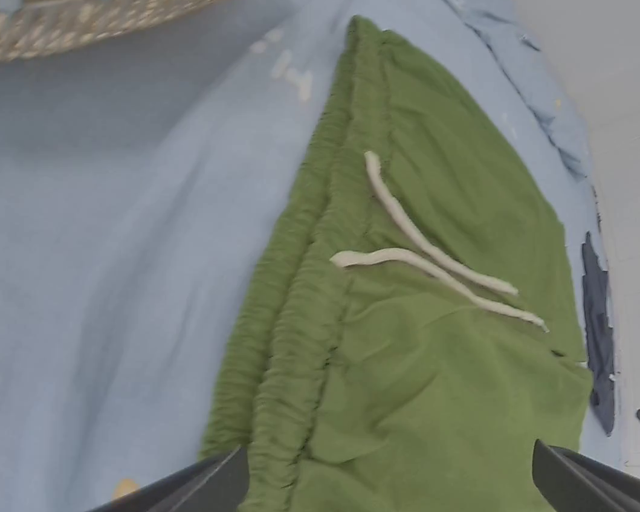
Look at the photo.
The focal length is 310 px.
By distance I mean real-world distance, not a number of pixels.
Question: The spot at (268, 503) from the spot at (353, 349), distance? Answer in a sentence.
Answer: Measured in 3D, the distance from the spot at (268, 503) to the spot at (353, 349) is 78 mm.

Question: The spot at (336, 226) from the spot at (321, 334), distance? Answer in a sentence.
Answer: Measured in 3D, the distance from the spot at (336, 226) to the spot at (321, 334) is 56 mm.

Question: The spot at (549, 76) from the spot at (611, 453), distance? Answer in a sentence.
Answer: Measured in 3D, the distance from the spot at (549, 76) to the spot at (611, 453) is 961 mm.

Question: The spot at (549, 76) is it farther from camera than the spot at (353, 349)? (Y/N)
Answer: Y

